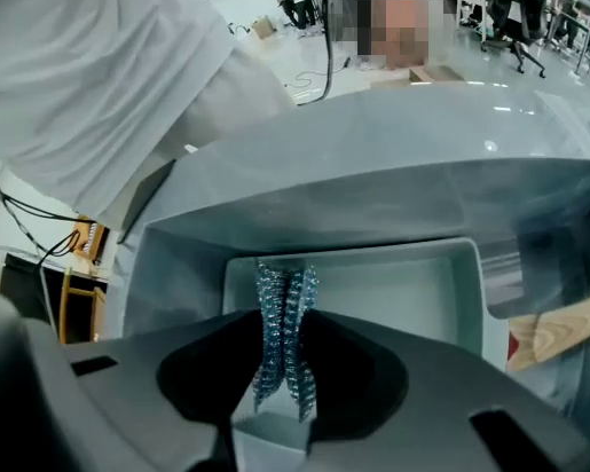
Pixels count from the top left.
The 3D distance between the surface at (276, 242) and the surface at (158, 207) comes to 3 inches.
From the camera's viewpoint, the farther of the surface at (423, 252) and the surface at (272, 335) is the surface at (423, 252).
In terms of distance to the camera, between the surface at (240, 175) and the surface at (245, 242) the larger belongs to the surface at (245, 242).
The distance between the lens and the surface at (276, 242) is 4 inches.
